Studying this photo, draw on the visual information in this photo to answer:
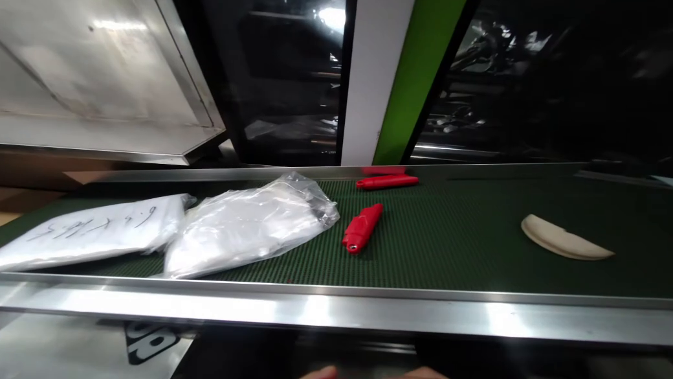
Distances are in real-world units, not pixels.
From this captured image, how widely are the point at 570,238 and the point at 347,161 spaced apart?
0.44 metres

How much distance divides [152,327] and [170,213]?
34.1 cm

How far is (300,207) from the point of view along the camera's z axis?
0.36 m

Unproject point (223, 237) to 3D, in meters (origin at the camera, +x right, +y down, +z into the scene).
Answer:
(-0.171, 0.098, 0.313)

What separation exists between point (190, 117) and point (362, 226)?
46.1cm

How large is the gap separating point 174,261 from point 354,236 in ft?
0.84

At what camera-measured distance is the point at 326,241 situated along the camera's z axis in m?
0.32

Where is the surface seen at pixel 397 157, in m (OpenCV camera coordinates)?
(0.163, -0.111, 0.549)

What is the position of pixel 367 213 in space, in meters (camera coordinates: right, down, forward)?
(0.052, 0.053, 0.332)

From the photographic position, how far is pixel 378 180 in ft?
1.37

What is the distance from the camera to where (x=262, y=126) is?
0.80 metres

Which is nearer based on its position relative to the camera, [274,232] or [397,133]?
[274,232]

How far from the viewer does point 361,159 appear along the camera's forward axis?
523mm

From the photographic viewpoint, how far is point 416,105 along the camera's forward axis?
44.2cm

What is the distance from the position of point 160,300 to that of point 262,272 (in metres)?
0.13

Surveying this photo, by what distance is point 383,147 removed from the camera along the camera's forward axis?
530mm

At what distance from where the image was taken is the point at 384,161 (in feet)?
1.84

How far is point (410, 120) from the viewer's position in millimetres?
468

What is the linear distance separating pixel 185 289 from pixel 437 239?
64.8cm
